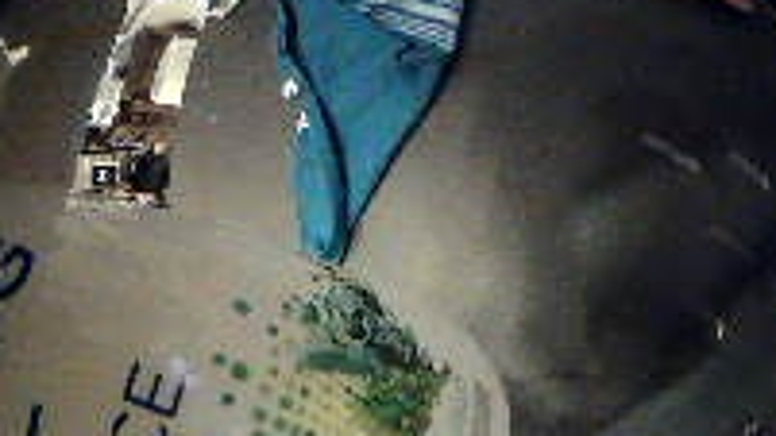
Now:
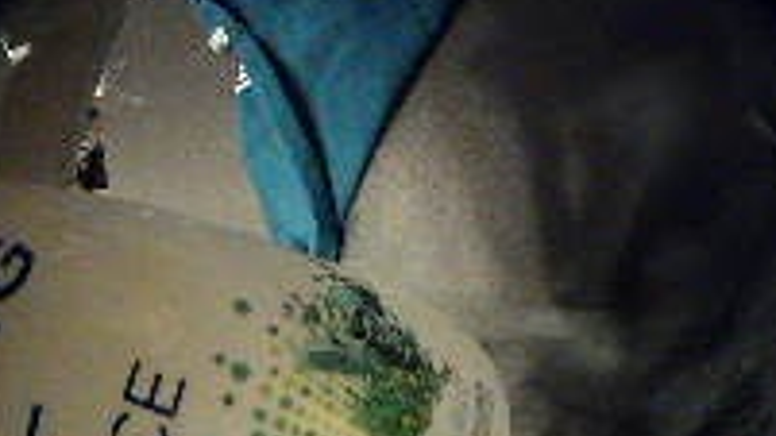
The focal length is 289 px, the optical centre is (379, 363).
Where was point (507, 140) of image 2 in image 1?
[462, 179]
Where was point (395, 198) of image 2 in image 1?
[389, 216]
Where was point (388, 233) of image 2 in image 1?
[381, 240]
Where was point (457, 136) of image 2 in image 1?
[432, 176]
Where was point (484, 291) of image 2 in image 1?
[443, 282]
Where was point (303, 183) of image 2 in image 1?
[330, 197]
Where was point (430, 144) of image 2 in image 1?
[415, 181]
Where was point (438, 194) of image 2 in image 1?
[417, 214]
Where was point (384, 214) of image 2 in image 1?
[381, 226]
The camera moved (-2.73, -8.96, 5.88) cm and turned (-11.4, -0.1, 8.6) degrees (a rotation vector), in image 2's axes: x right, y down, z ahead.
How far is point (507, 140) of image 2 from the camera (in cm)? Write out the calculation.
Match in image 1: (462, 179)
Lens distortion: too large to triangulate
Depth: about 13.3 cm
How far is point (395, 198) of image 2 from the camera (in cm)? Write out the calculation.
Match in image 1: (389, 216)
Lens distortion: too large to triangulate
Depth: about 18.7 cm
